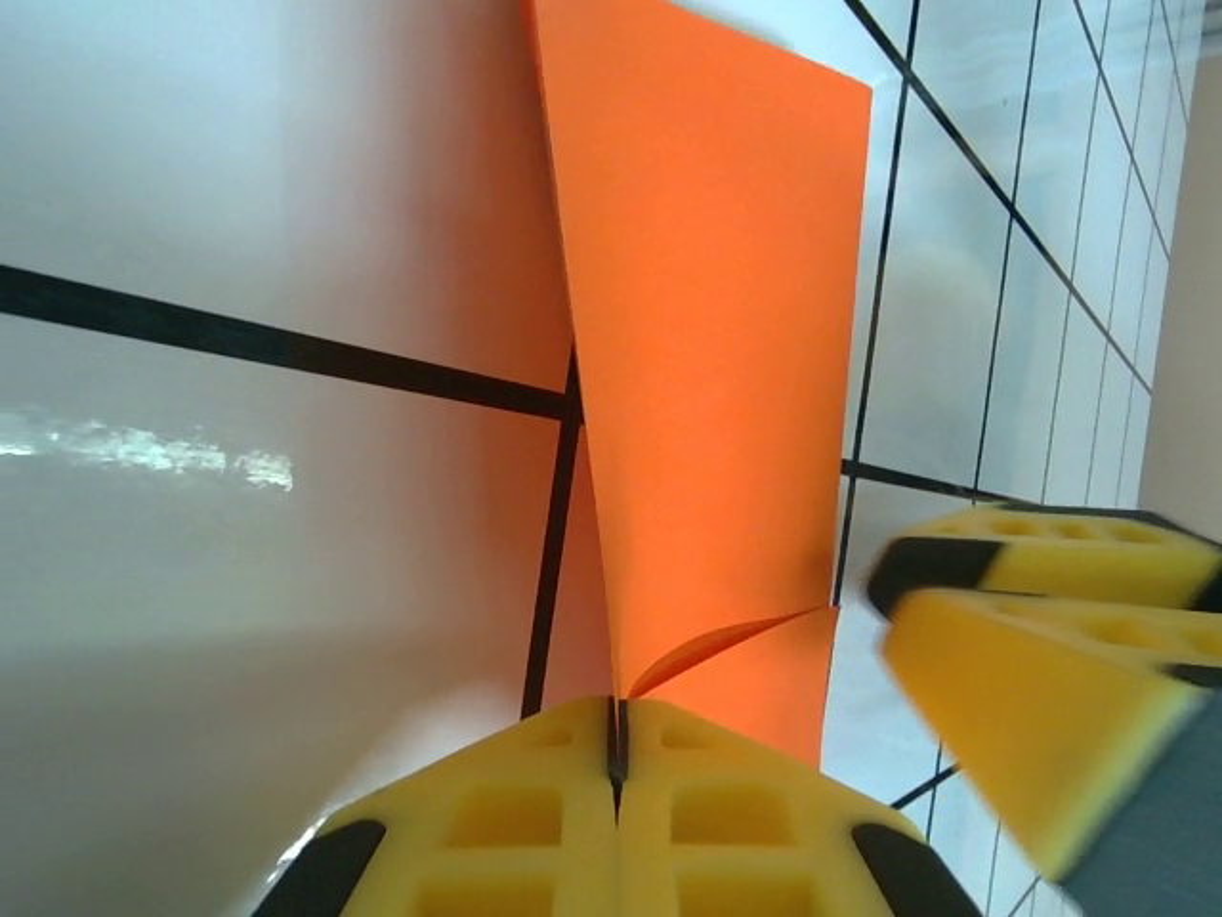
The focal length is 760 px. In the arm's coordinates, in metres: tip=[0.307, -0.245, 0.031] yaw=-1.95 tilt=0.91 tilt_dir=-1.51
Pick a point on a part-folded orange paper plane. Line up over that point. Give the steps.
Part-folded orange paper plane: at (711, 148)
Going straight down, the gripper lands at: (503, 691)
Gap right in the picture ≈ 0.036 m
Gap up in the picture ≈ 0.081 m
Picture right, in the arm's axes = (cos(yaw), sin(yaw)) = (cos(-1.95), sin(-1.95)) = (-0.370, -0.929)
Picture up, in the arm's axes = (-sin(yaw), cos(yaw)) = (0.929, -0.370)
Move = gap right × picture right + gap up × picture up = 0.036 × (-0.370, -0.929) + 0.081 × (0.929, -0.370) = (0.062, -0.063) m
New position = tip + move = (0.307, -0.245) + (0.062, -0.063) = (0.369, -0.308) m
Length of the move = √(0.062² + (-0.063)²) = 0.088 m
Lined up before the move (within 0.02 m)? 0.088 ≥ 0.02, so no
